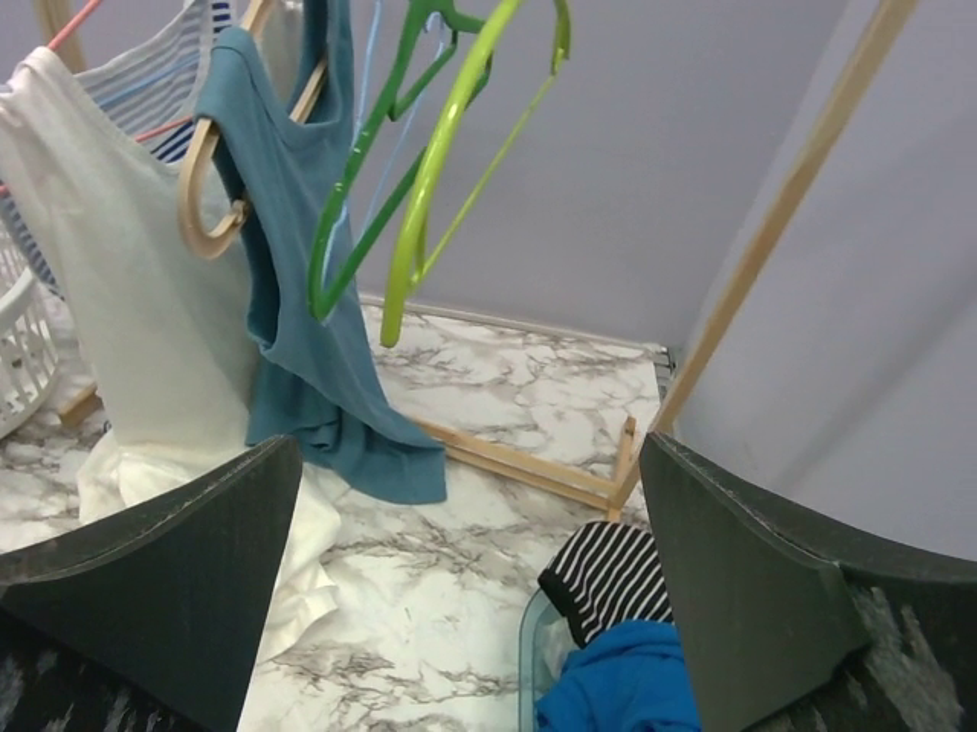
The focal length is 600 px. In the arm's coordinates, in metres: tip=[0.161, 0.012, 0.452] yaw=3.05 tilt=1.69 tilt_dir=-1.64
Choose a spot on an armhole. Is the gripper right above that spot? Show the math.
Armhole: pixel (269, 119)
Where the gripper would land: below the picture
Error right in the picture ≈ -0.140 m
Error up in the picture ≈ 0.327 m
Picture right, in the arm's axes = (cos(yaw), sin(yaw)) = (cos(3.05), sin(3.05)) = (-0.996, 0.091)
Picture up, in the arm's axes = (-sin(yaw), cos(yaw)) = (-0.091, -0.996)
Move = error right × picture right + error up × picture up = -0.140 × (-0.996, 0.091) + 0.327 × (-0.091, -0.996) = (0.110, -0.338) m
Target = tip + move = (0.161, 0.012) + (0.110, -0.338) = (0.271, -0.326) m
Length of the move = √(0.110² + (-0.338)²) = 0.355 m
Lined up (within 0.02 m)? 0.355 ≥ 0.02, so no
